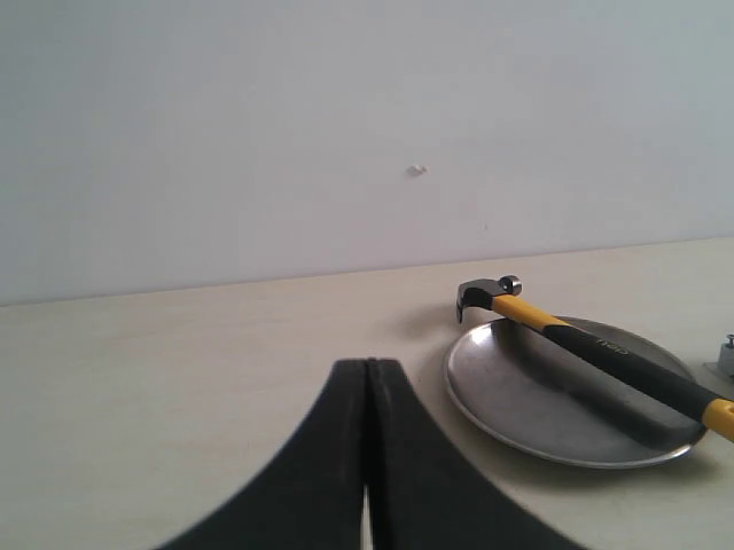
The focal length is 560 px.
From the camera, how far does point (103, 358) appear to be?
1.792 feet

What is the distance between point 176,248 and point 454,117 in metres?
0.354

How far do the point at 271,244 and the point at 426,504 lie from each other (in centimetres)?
61.8

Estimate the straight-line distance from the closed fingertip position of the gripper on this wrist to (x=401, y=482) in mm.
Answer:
47

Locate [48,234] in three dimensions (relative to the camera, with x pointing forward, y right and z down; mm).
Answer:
(633, -351, -17)

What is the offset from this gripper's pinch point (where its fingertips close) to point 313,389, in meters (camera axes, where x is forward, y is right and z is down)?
(0.368, -0.046, 0.088)

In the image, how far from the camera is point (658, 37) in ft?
2.078

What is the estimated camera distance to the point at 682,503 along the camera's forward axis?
364 mm

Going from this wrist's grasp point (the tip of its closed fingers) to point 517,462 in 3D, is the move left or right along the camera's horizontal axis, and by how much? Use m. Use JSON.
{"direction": "right", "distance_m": 0.107}

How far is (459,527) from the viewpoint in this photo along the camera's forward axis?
0.062 m

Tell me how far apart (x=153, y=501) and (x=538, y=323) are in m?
0.342

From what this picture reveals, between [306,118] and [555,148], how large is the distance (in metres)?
0.295

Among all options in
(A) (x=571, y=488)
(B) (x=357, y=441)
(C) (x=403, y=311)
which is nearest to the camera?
(B) (x=357, y=441)

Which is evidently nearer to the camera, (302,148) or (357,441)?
(357,441)

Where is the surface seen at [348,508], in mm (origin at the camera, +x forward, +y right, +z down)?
(67, -2, 30)

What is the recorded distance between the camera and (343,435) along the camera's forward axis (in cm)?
8.5

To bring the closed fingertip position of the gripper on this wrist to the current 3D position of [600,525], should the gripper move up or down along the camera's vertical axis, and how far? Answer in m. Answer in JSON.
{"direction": "down", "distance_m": 0.138}

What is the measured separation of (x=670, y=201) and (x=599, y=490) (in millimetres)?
472

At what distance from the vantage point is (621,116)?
666 millimetres

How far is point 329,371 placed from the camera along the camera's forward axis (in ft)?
1.671

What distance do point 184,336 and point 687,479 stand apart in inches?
17.69

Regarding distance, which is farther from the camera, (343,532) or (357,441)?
(357,441)

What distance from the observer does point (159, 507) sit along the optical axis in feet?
1.238

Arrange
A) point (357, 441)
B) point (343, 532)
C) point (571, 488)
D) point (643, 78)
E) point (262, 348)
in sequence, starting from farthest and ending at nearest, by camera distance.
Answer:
point (643, 78), point (262, 348), point (571, 488), point (357, 441), point (343, 532)

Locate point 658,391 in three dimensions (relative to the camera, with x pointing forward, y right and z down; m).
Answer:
(0.412, 0.212, 0.102)

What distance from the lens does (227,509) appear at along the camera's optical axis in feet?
0.215
